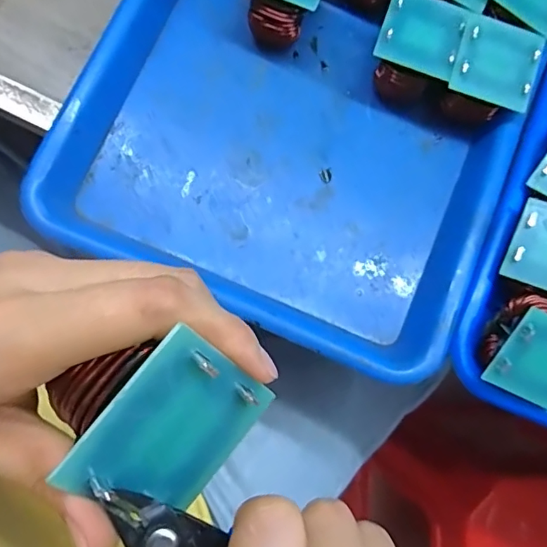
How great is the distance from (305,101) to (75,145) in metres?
0.145

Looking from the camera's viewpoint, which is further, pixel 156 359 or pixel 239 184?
pixel 239 184

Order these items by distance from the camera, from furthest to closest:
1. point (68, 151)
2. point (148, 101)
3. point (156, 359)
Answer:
point (148, 101) → point (68, 151) → point (156, 359)

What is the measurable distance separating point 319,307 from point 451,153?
133mm

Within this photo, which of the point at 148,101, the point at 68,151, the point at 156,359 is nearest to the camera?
the point at 156,359

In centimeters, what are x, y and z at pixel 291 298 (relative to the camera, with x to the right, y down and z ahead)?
(1.1, 1.5, 29.7)

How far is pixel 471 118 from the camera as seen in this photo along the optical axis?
0.314 meters

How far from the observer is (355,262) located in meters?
0.307

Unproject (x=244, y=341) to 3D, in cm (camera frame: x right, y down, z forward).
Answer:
(-0.8, 1.8, 13.1)

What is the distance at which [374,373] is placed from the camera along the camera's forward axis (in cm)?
26.9

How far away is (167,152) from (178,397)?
215 mm

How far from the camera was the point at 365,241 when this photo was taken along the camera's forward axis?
310 mm

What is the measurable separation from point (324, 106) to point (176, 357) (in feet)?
0.804

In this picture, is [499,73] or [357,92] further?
[357,92]

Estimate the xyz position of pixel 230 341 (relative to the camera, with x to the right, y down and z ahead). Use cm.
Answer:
(-1.1, 1.8, 12.8)

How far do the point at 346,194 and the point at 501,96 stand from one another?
10.2cm

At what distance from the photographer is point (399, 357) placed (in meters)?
0.279

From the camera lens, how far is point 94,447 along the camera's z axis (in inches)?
4.50

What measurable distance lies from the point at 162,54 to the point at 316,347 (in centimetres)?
21.0

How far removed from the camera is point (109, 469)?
118 millimetres

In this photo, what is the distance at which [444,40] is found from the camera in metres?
0.287

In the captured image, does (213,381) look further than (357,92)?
No

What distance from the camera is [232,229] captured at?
303 mm
